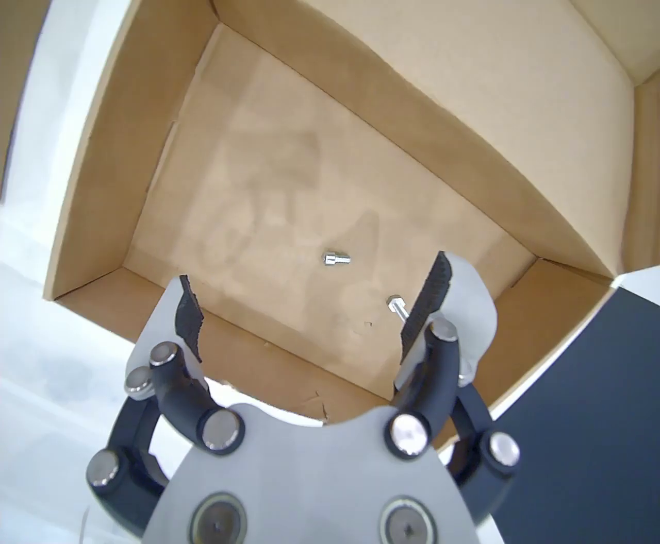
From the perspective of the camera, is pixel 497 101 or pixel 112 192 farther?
pixel 112 192

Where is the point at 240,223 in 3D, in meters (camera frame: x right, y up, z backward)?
(-0.062, 0.032, -0.200)

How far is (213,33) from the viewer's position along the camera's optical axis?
15.5 cm

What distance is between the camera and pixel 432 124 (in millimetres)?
130

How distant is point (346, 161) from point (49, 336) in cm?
34.2

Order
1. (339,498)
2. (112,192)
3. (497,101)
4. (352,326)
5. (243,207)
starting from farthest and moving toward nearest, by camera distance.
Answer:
(352,326) → (243,207) → (112,192) → (497,101) → (339,498)

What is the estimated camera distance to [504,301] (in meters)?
0.216

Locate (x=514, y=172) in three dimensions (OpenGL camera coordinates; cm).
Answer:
(10.5, 4.8, -12.4)

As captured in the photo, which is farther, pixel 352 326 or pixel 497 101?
pixel 352 326

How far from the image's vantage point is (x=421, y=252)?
207mm

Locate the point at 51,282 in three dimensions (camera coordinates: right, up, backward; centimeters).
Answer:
(-16.3, -1.2, -14.7)

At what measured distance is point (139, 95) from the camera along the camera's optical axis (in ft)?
0.436

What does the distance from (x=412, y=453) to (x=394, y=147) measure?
7.21 inches

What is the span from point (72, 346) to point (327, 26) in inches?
13.98

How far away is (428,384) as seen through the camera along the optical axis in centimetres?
6.8

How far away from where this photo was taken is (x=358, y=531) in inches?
1.68

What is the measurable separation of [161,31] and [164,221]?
0.125 m

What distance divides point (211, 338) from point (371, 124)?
0.205 meters

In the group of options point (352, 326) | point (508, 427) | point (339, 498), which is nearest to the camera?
point (339, 498)

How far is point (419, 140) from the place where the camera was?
0.153 m

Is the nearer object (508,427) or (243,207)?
(243,207)

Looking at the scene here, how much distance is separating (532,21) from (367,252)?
18.4cm

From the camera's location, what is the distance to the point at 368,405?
9.52 inches
